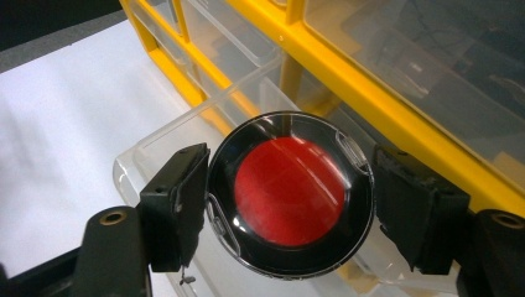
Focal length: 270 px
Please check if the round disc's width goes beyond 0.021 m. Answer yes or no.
yes
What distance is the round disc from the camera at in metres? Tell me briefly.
Roughly 0.08 m from the viewpoint.
